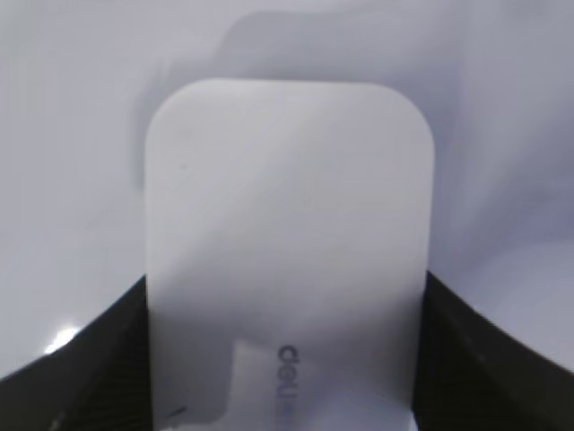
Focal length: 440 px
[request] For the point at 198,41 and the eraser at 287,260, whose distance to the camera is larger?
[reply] The point at 198,41
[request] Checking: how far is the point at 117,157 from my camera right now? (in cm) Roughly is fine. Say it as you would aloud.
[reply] Thirteen centimetres
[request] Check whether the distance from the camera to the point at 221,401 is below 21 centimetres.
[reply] Yes
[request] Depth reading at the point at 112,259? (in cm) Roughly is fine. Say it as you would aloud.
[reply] Thirteen centimetres
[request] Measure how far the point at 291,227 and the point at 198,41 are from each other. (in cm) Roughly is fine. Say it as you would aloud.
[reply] Six centimetres
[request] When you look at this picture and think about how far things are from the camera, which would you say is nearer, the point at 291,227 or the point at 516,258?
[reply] The point at 291,227
